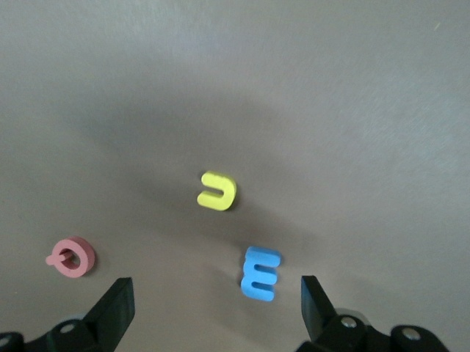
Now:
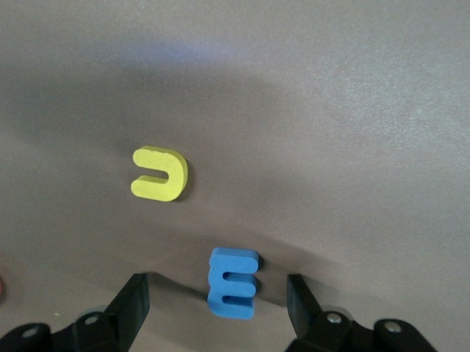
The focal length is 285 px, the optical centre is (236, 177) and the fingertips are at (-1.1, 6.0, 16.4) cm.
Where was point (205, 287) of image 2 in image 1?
[240, 274]
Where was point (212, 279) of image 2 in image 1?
[246, 269]
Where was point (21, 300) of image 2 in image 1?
[107, 271]
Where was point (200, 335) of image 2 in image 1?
[232, 311]
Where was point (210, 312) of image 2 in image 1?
[241, 293]
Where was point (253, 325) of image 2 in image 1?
[273, 305]
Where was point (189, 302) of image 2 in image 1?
[226, 285]
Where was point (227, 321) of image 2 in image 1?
[253, 301]
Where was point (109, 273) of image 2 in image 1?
[172, 258]
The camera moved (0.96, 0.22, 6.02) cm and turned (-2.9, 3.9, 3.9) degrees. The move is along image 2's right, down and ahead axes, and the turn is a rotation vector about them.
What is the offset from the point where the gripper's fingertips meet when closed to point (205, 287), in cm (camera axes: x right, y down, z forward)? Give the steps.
Match in image 1: (240, 274)
Lens distortion: small
With the camera's turn undone = (240, 274) rotated by (2.9, -3.9, -3.9) degrees = (227, 258)
Disparity in y = 258 − 287 = -29 px
Pixels from centre = 258 − 177 = 81 px
Depth = (focal length × move down − pixels from centre × move ahead) ÷ disparity = (285 × 0.22 − 81 × 6.02) ÷ (-29) = (62.7 − 487.62) ÷ (-29) = -424.92 ÷ (-29) = 14.7 cm
Right of the camera = (x − centre x) × depth ÷ focal length = (205 − 236) × 14.7 ÷ 285 = -1.6 cm
Down from the camera = (y − centre y) × depth ÷ focal length = (287 − 177) × 14.7 ÷ 285 = 5.7 cm
Offset = (right, down, depth) − fingertips = (-1.6, 5.7, 14.7) − (-1.1, 6.0, 16.4) = (-0.5, -0.3, -1.7) cm
If I closed now, would that point be between the fingertips? yes
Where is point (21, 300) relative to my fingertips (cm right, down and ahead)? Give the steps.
Match in image 1: (107, 271)
Lens distortion: small
With the camera's turn undone = (107, 271) rotated by (2.9, -3.9, -3.9) degrees = (92, 267)
Disparity in x = 92 − 21 = 71 px
Pixels from centre = 92 − 236 = -144 px
Depth = (focal length × move right − pixels from centre × move ahead) ÷ disparity = (285 × 0.96 − (-144) × 6.02) ÷ 71 = (273.6 − (-866.88)) ÷ 71 = 1140.48 ÷ 71 = 16.1 cm
Right of the camera ≈ -12.3 cm
Down from the camera ≈ 7.0 cm
Offset = (right, down, depth) − fingertips = (-12.3, 7.0, 16.1) − (-1.1, 6.0, 16.4) = (-11.2, 1.0, -0.3) cm
If I closed now, would that point be between the fingertips? no
